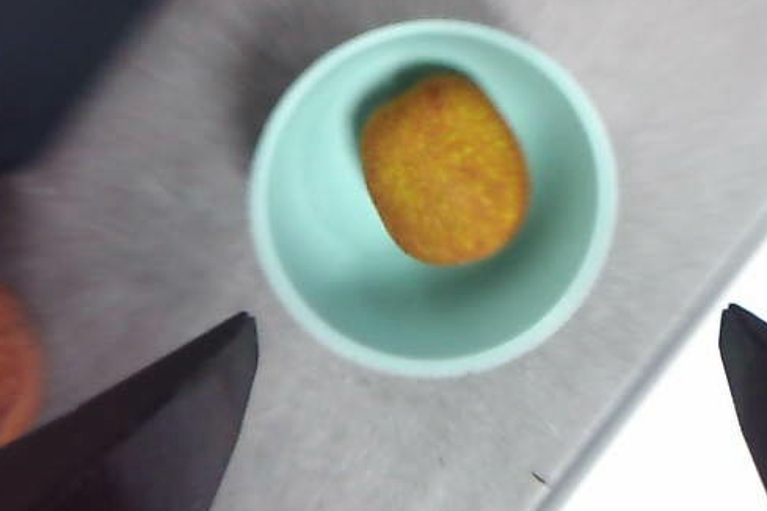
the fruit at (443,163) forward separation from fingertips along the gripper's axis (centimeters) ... 12.9
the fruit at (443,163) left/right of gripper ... left
